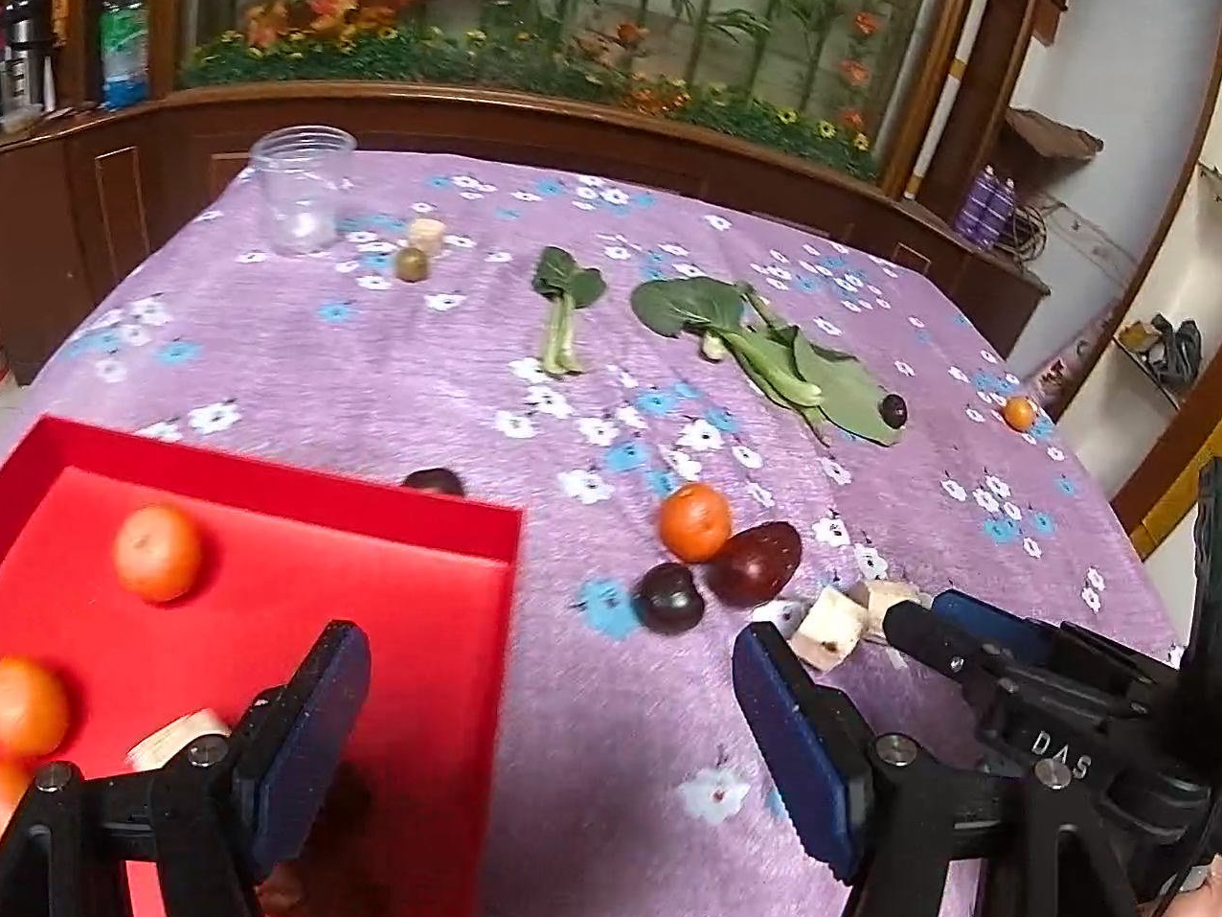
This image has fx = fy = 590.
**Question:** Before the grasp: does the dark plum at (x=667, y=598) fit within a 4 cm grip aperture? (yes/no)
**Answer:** Yes

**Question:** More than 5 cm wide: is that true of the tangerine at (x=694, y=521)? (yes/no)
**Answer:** No

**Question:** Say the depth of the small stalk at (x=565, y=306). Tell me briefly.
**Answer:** Close to 38.3 cm.

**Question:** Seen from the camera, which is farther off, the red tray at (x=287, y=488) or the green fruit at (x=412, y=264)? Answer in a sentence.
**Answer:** I'd go with the green fruit.

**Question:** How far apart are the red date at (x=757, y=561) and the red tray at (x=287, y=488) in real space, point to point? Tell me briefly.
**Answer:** Looks like 19.1 cm.

